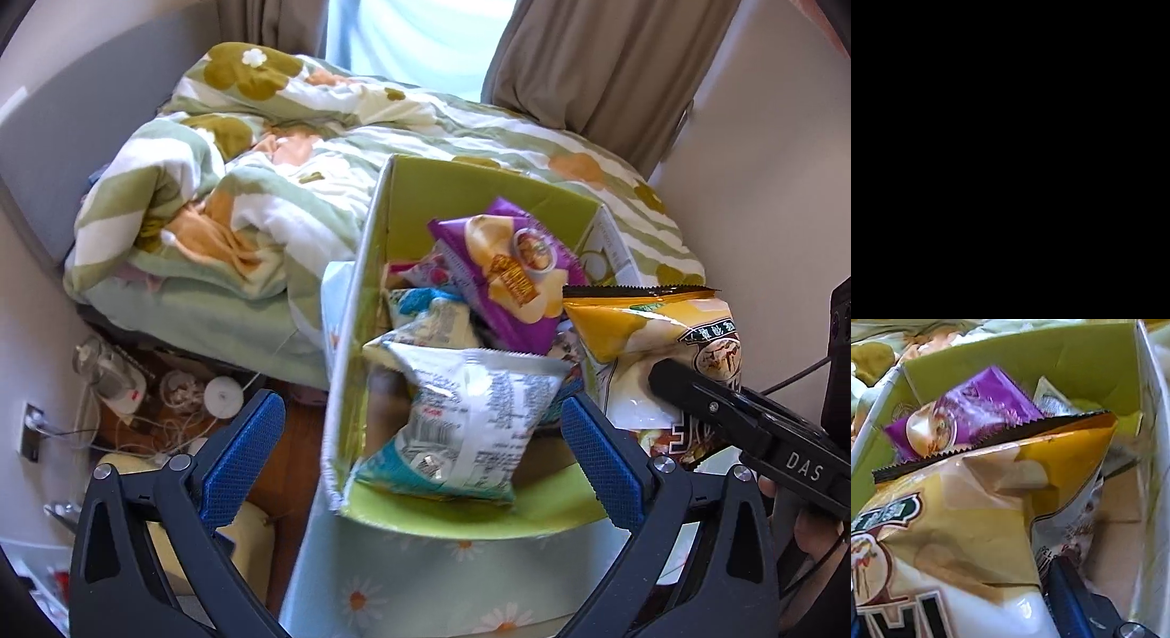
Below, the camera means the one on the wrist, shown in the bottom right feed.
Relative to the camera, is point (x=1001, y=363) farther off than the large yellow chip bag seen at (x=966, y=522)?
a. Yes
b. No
a

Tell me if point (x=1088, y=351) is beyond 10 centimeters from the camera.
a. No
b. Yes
b

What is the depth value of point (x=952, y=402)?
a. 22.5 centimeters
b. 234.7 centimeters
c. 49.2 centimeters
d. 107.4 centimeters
a

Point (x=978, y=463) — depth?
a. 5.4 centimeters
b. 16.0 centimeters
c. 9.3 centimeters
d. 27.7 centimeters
c

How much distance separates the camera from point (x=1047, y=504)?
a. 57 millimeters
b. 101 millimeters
b

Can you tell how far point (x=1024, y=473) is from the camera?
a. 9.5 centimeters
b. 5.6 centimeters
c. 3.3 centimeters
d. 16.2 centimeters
a

